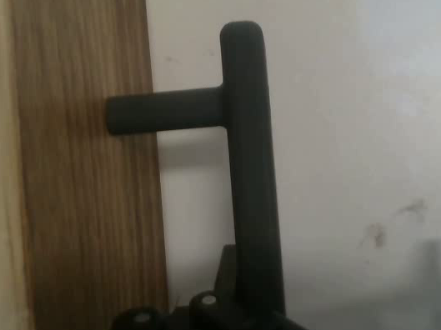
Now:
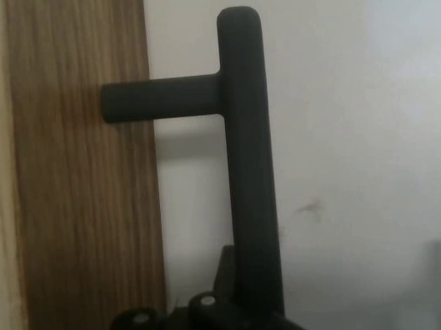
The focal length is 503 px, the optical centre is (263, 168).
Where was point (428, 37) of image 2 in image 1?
out of view
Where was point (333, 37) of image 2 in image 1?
out of view
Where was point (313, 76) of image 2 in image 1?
[421, 70]
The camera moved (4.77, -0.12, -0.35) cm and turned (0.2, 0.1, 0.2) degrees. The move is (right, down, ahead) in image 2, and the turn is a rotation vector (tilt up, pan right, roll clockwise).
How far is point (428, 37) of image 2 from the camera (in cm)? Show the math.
Same point in image 1: out of view, so can't triangulate
Depth ≈ 22.6 cm
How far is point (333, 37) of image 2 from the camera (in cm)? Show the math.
Same point in image 1: out of view, so can't triangulate
Depth ≈ 23.2 cm
